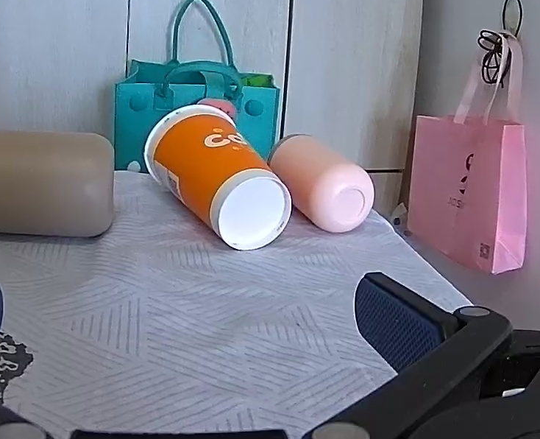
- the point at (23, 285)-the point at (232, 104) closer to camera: The point at (23, 285)
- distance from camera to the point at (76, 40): 100.5cm
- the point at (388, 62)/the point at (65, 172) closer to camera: The point at (65, 172)
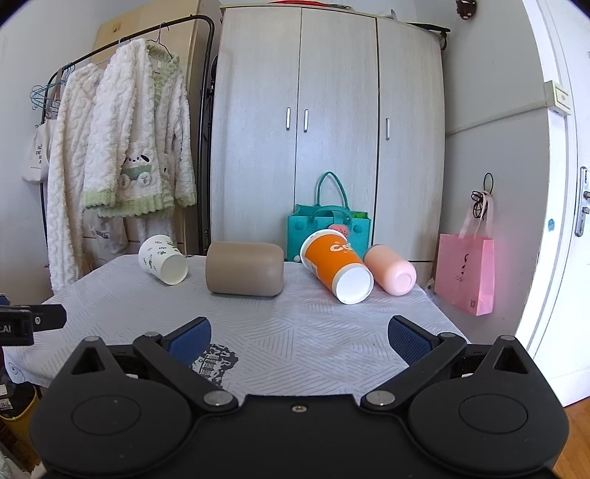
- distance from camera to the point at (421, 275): 124.4cm
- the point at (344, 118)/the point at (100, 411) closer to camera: The point at (100, 411)
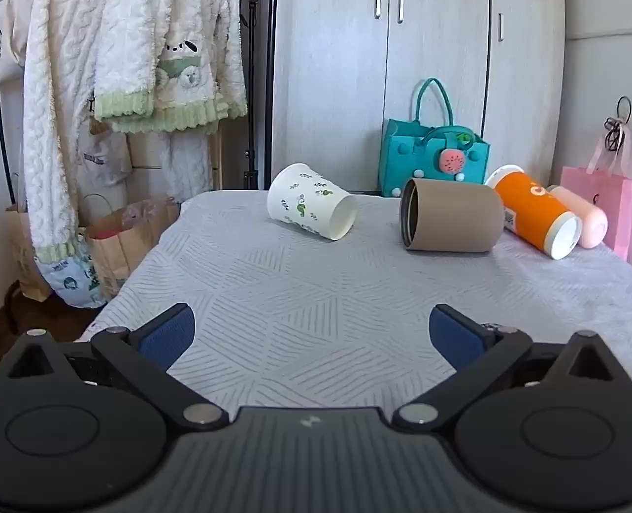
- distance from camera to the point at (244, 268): 32.6cm
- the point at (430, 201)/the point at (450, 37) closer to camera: The point at (430, 201)
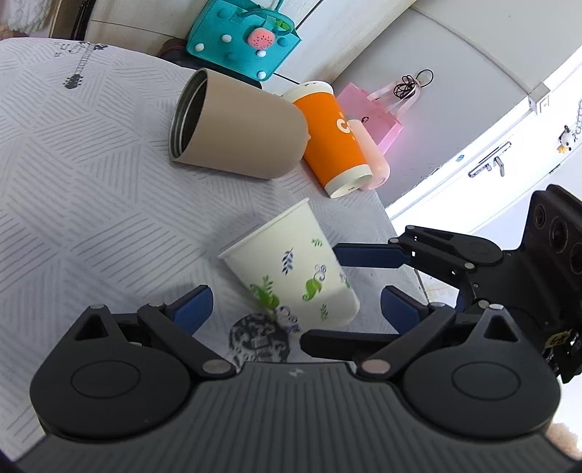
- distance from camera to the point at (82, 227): 12.4cm
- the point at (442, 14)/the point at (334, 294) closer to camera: The point at (334, 294)
